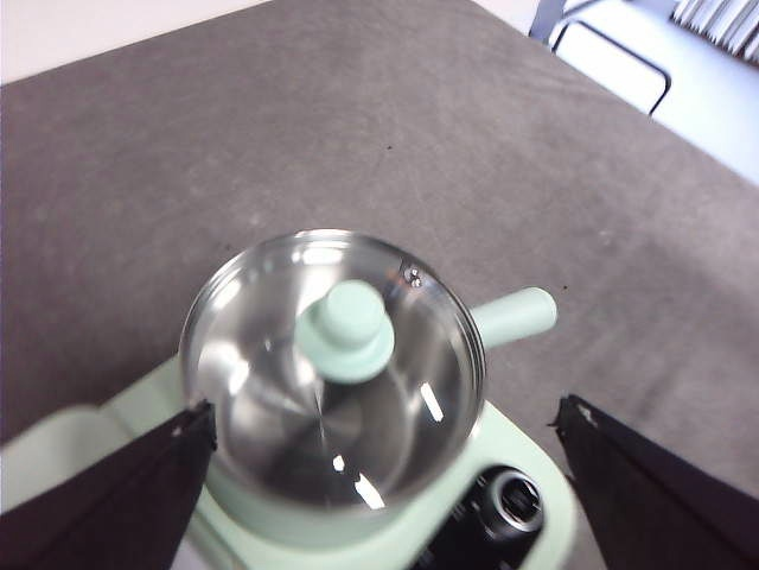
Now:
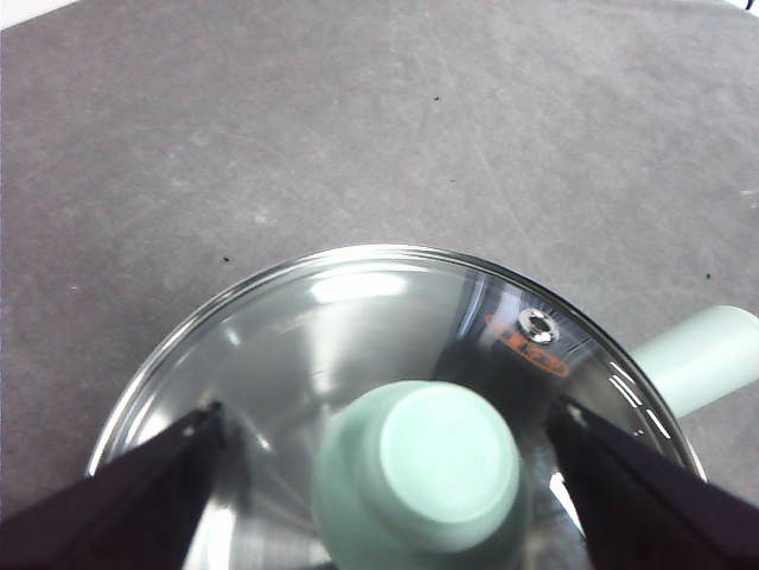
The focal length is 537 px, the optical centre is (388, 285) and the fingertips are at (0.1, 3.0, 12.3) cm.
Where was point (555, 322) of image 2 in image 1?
[424, 277]
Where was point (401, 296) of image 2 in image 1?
[346, 262]
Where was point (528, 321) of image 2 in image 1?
[409, 275]
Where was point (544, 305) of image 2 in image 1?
[420, 269]
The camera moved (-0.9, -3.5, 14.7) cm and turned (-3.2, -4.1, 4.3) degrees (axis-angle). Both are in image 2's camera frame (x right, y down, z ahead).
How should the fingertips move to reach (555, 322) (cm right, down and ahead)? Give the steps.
Match in image 1: (424, 277)
Lens distortion: small
With the camera's turn undone = (424, 277) rotated by (3.2, 4.1, -4.3) degrees = (461, 243)
Parallax in x = 461 - 555 = -94 px
Pixels from centre = 461 - 388 = 73 px
Depth = (focal length * move right - pixels from centre * move ahead) / parallax = (537 * (-0.9) - 73 * 14.7) / (-94) = (-483.3 - 1073.1) / (-94) = -1556.4 / (-94) = 16.6 cm
Right of the camera = (x - centre x) * depth / focal length = (555 - 388) * 16.6 / 537 = 5.2 cm
Down from the camera = (y - centre y) * depth / focal length = (322 - 285) * 16.6 / 537 = 1.1 cm
Offset = (right, down, depth) - fingertips = (5.2, 1.1, 16.6) - (0.1, 3.0, 12.3) = (5.1, -1.9, 4.3) cm
Between the fingers? no
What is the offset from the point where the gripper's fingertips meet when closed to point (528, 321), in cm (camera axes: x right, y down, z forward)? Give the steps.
Match in image 1: (409, 275)
Lens distortion: small
With the camera's turn undone = (409, 275) rotated by (3.2, 4.1, -4.3) degrees = (446, 242)
Parallax in x = 446 - 528 = -82 px
Pixels from centre = 446 - 388 = 58 px
Depth = (focal length * move right - pixels from centre * move ahead) / parallax = (537 * (-0.9) - 58 * 14.7) / (-82) = (-483.3 - 852.6) / (-82) = -1335.9 / (-82) = 16.3 cm
Right of the camera = (x - centre x) * depth / focal length = (528 - 388) * 16.3 / 537 = 4.2 cm
Down from the camera = (y - centre y) * depth / focal length = (321 - 285) * 16.3 / 537 = 1.1 cm
Offset = (right, down, depth) - fingertips = (4.2, 1.1, 16.3) - (0.1, 3.0, 12.3) = (4.1, -1.9, 4.0) cm
Between the fingers? no
